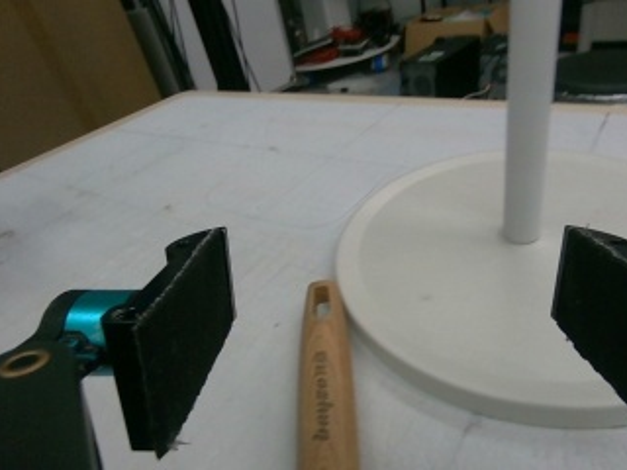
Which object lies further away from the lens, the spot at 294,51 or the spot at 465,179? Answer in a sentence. The spot at 294,51 is more distant.
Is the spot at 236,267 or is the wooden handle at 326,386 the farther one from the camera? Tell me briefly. The spot at 236,267, I'd say.
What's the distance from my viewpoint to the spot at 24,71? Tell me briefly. 1.680m.
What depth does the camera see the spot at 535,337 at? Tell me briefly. About 0.167m.
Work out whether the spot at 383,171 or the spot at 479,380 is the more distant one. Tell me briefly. The spot at 383,171.
